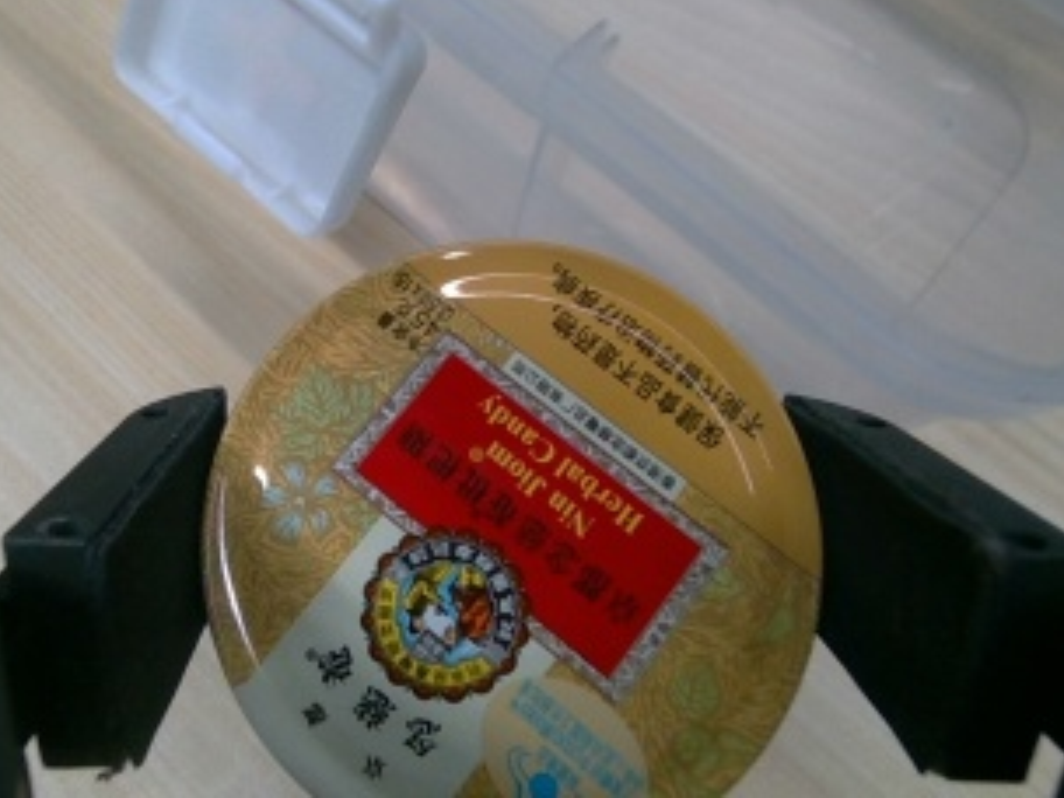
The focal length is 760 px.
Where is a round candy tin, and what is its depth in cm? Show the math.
Location: (512, 526)
Opposite edges: (208, 517), (817, 517)
Size in pixels = 817 - 208 = 609 px
Real size ~ 6.4 cm
Depth = focal length * real size / size in pixels = 760 * 6.4 / 609 = 8.0 cm
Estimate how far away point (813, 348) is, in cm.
22.1
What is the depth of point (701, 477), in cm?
8.0
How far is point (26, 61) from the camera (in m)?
0.238
